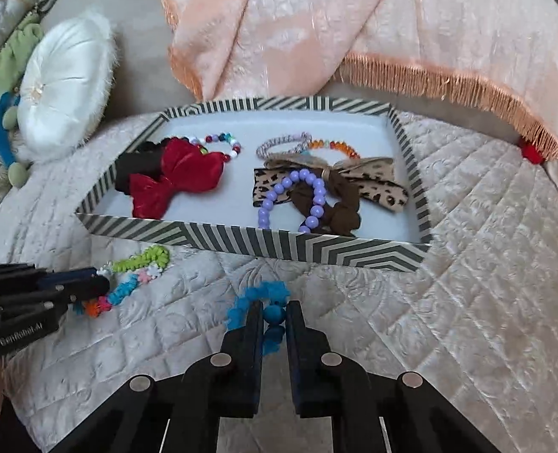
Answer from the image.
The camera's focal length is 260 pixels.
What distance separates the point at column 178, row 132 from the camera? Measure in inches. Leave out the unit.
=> 14.1
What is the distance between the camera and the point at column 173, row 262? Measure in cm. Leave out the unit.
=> 20.5
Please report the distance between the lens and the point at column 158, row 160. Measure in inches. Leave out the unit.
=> 9.9
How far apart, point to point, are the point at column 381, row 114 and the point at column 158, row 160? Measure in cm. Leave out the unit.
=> 27.5
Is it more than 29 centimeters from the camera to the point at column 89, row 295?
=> nope
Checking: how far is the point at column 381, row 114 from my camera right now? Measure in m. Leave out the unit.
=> 0.300
